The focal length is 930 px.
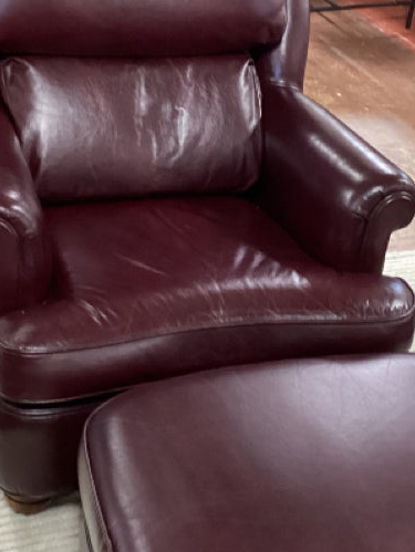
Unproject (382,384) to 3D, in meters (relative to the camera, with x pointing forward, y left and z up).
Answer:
(1.42, -0.27, -0.17)

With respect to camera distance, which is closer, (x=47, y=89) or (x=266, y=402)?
(x=266, y=402)

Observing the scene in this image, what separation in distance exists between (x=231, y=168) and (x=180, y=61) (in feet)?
0.80

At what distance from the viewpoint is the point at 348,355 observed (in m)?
1.50

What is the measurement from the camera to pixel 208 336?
1545 millimetres

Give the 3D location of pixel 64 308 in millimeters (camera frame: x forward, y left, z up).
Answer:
(1496, 229, -52)

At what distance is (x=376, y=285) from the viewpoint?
5.53ft

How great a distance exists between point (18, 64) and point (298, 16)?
2.01 feet

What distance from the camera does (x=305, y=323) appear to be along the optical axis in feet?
5.27

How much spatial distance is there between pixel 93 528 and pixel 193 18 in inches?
41.0

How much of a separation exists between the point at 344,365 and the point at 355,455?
20 centimetres

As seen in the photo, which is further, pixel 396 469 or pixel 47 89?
pixel 47 89

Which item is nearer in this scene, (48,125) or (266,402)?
(266,402)

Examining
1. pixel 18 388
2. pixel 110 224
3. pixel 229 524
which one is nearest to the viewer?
pixel 229 524

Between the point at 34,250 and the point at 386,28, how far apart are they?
291 centimetres

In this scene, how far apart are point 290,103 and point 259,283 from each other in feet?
1.60

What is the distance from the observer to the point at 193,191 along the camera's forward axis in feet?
6.31

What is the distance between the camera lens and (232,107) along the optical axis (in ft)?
6.28

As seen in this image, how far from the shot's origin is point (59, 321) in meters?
1.47

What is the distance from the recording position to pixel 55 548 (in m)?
1.60

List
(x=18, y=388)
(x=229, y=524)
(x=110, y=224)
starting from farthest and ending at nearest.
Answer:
(x=110, y=224) > (x=18, y=388) > (x=229, y=524)

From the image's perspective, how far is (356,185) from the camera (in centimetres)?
168

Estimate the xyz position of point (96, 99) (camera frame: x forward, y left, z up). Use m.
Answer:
(1.81, 0.21, 0.34)
